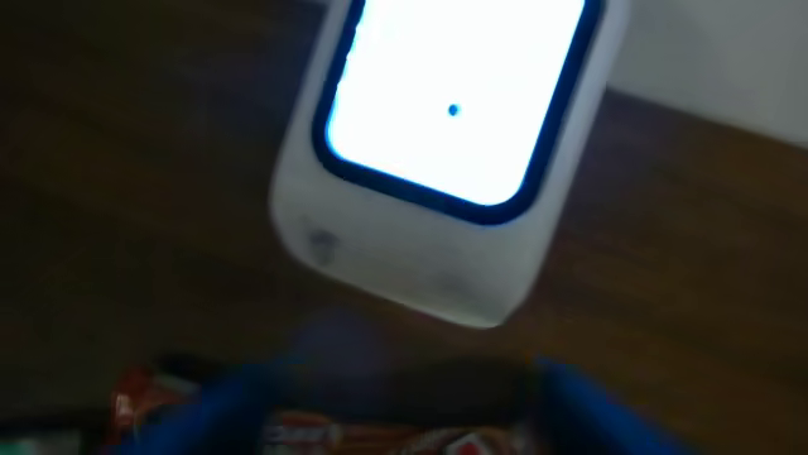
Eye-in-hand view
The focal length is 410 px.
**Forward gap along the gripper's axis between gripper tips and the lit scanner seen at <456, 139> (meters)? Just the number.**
0.054

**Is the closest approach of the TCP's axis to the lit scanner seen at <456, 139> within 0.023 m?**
No.

